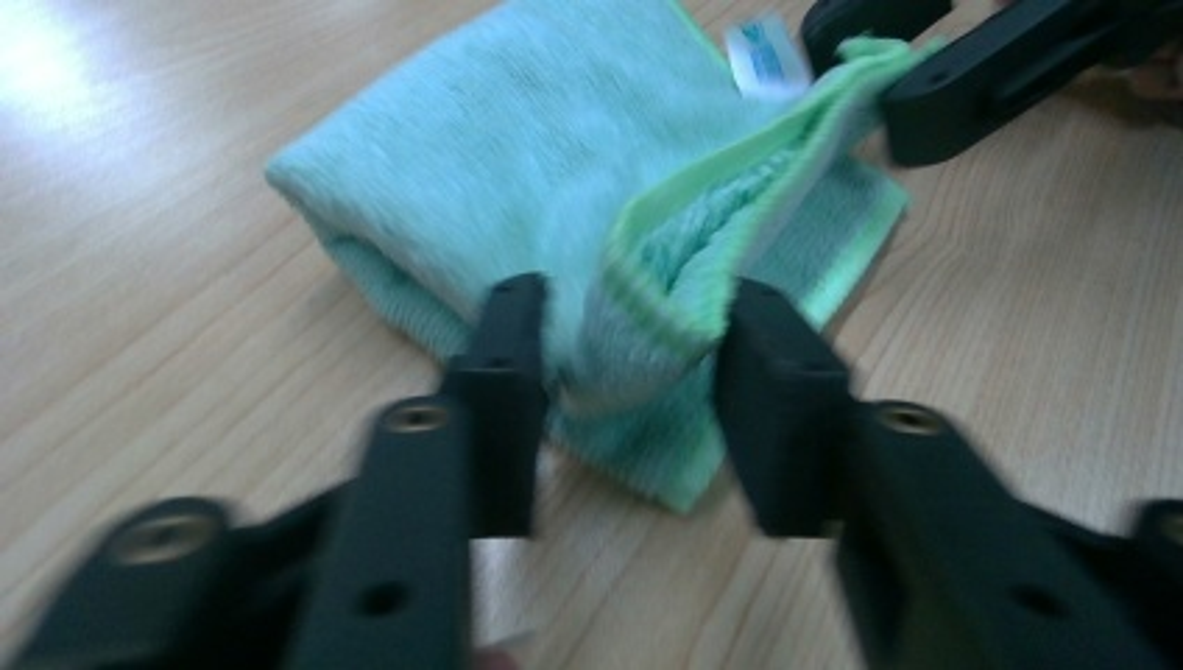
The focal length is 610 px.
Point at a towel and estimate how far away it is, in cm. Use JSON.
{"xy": [559, 149], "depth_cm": 13.8}
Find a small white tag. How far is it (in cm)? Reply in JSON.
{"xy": [774, 60], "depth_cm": 18.3}
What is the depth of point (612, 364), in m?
0.10
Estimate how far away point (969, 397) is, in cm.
14.2
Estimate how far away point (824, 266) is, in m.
0.15
